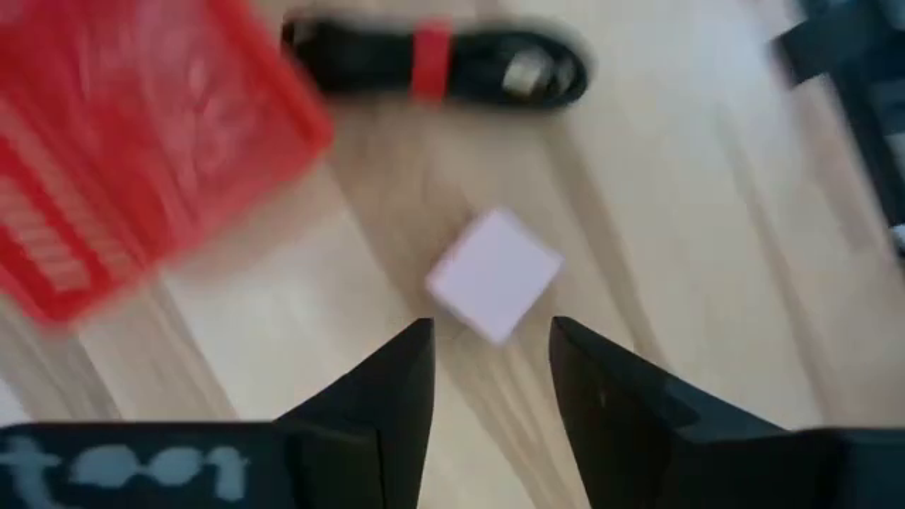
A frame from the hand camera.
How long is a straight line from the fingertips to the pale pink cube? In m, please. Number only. 0.087
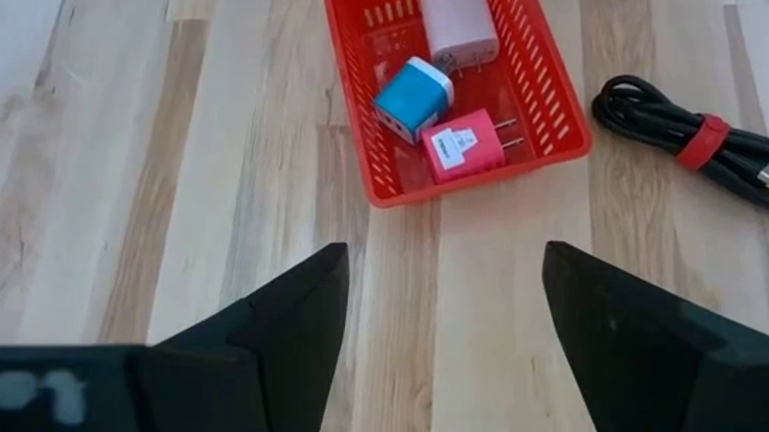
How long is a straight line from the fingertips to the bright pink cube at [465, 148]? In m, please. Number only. 0.155
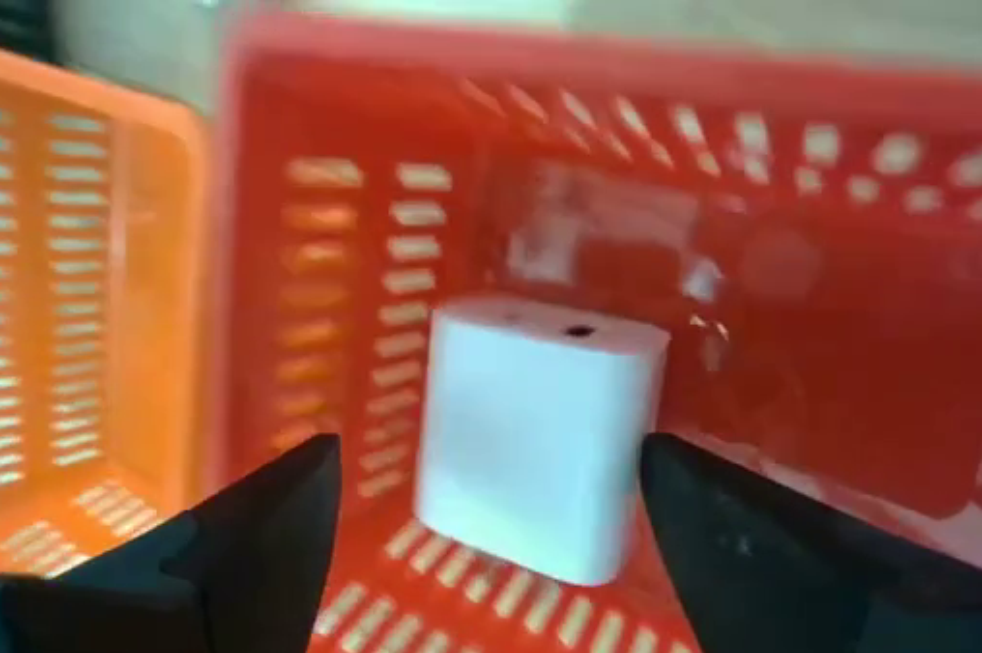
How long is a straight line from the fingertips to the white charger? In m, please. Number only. 0.012
